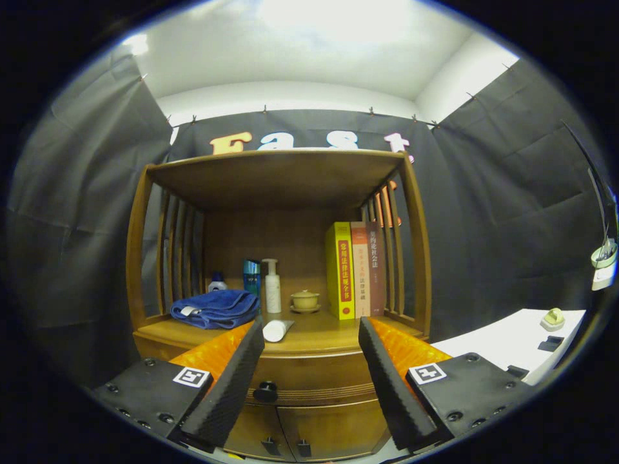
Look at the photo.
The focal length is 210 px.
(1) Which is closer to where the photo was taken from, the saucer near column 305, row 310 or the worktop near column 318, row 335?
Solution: The worktop.
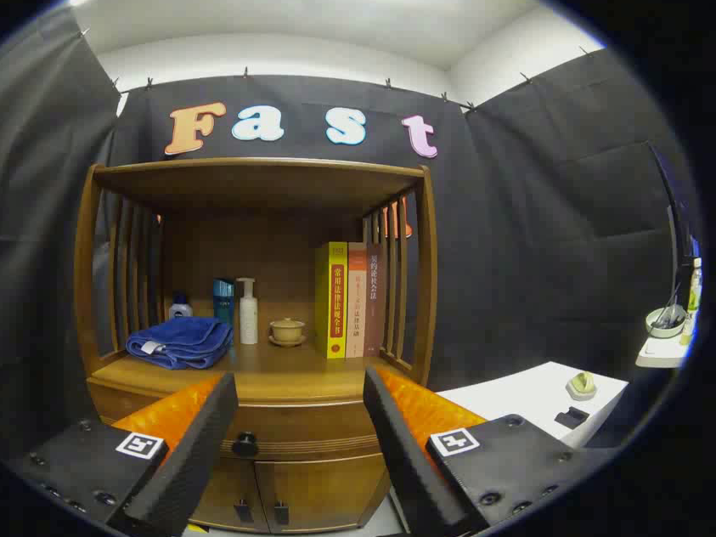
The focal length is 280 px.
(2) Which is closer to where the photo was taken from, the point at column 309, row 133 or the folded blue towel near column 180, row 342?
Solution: The folded blue towel near column 180, row 342.
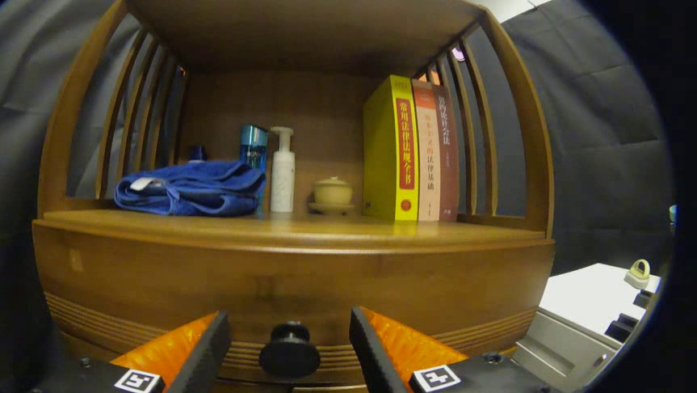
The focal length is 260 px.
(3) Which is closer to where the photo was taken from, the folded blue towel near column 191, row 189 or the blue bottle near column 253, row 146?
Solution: The folded blue towel.
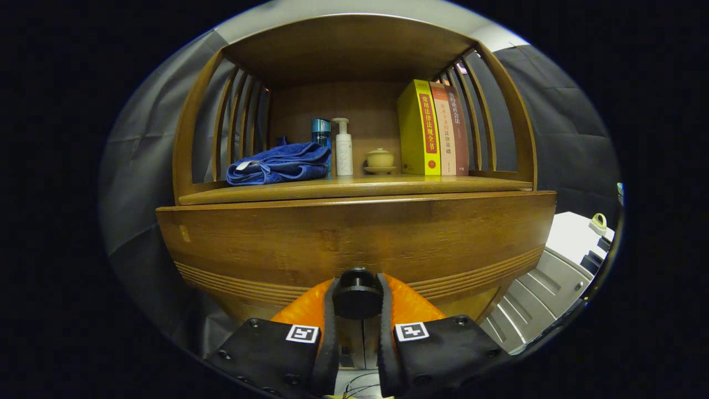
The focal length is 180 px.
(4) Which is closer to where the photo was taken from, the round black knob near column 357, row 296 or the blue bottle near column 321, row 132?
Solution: The round black knob.
